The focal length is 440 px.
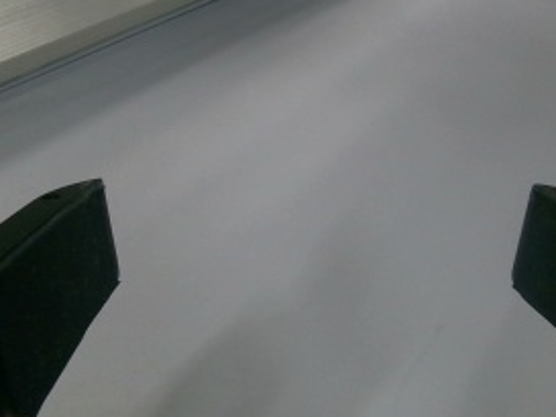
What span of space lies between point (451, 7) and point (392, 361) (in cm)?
24.7

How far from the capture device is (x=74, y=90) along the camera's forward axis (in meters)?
0.208

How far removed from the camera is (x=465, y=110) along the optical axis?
229mm

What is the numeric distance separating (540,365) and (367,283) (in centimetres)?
6.5

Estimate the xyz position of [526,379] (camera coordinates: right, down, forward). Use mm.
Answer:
(84, 58, 147)

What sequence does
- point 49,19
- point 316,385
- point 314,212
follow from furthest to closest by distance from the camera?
point 49,19
point 314,212
point 316,385

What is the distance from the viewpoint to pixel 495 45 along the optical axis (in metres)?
0.268

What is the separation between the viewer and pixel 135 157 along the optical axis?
188 millimetres

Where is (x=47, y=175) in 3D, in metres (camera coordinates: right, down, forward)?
(-0.092, -0.013, 0.177)

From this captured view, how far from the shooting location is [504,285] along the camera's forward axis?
0.552 feet

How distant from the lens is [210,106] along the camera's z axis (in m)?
0.211

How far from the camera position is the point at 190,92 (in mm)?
216

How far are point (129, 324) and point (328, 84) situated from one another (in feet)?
0.505

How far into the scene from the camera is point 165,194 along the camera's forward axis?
178mm

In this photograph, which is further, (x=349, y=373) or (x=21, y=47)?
(x=21, y=47)

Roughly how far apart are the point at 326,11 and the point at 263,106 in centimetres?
10.0

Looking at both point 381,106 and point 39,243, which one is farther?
point 381,106

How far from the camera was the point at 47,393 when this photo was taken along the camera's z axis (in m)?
0.072

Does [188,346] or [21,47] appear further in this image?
[21,47]

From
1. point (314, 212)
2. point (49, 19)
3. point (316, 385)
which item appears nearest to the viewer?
point (316, 385)

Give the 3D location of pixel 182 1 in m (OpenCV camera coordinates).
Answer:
(-0.053, -0.115, 0.244)

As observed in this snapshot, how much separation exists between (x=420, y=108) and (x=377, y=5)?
9.8 centimetres

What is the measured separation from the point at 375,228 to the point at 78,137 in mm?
132
